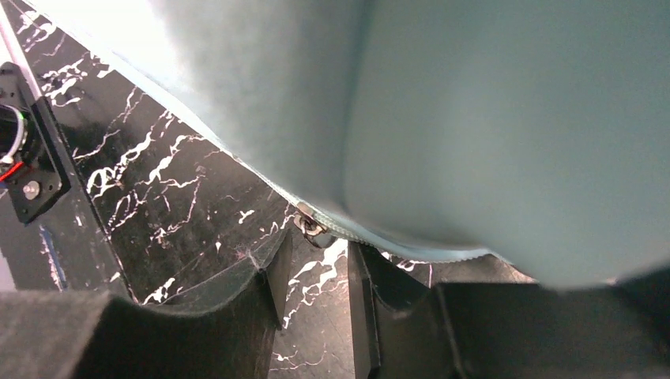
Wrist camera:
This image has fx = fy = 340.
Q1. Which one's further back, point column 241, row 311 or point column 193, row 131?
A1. Point column 193, row 131

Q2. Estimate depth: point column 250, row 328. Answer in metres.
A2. Approximately 0.085 m

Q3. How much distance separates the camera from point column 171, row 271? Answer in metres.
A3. Approximately 0.295 m

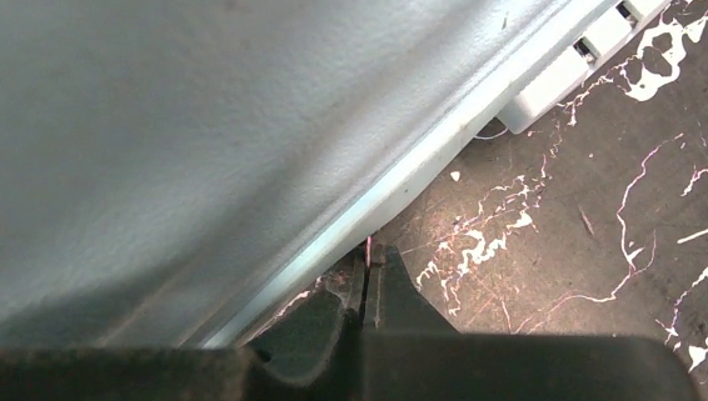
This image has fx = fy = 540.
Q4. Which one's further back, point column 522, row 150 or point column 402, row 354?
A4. Point column 522, row 150

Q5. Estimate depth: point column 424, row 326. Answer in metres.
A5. Approximately 0.086 m

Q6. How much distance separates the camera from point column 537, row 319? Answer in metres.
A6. Approximately 0.238 m

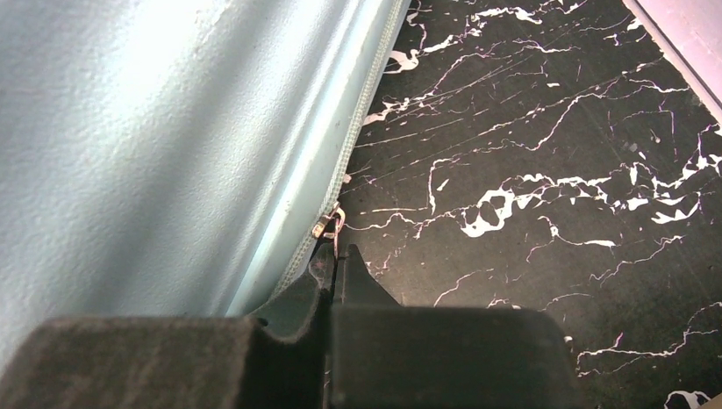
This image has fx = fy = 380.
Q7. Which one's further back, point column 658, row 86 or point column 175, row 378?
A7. Point column 658, row 86

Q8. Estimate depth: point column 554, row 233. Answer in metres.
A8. Approximately 0.247 m

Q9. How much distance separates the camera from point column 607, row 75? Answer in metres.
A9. Approximately 0.278 m

